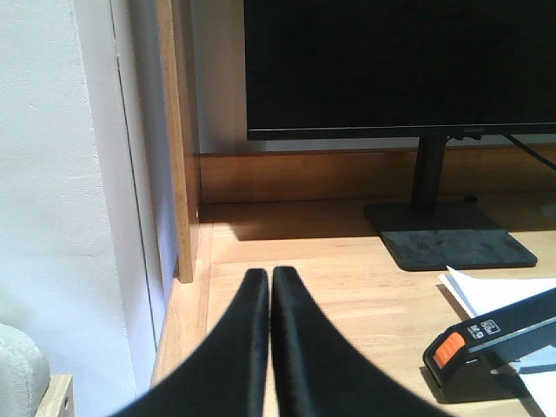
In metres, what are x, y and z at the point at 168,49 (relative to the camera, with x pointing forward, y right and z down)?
(0.393, -0.087, -0.130)

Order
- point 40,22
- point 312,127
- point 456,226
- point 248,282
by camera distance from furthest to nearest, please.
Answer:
point 456,226, point 312,127, point 40,22, point 248,282

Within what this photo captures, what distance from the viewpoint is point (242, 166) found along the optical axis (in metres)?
0.676

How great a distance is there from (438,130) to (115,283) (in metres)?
0.404

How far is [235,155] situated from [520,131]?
38.3 centimetres

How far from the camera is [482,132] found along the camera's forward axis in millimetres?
500

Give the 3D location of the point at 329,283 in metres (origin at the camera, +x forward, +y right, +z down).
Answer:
(0.492, 0.074, 0.106)

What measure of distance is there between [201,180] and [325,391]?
2.064ft

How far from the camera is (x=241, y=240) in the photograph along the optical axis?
586 millimetres

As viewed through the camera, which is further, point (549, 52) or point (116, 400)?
point (116, 400)

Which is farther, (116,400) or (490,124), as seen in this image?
(116,400)

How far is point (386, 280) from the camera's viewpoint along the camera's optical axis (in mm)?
497

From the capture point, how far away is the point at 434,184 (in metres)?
0.625

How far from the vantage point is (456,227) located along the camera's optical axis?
599 mm

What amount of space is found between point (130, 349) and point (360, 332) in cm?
27.8

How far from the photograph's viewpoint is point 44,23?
0.368 meters

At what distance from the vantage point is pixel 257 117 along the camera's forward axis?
18.92 inches

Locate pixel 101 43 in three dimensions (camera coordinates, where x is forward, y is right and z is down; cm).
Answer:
(43.6, -16.5, -14.9)

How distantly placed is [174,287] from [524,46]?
1.536 ft

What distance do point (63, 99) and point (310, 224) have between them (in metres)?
0.368

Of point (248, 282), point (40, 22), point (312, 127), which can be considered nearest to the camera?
point (248, 282)

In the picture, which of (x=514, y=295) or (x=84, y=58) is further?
(x=514, y=295)

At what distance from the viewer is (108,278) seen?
0.472 m
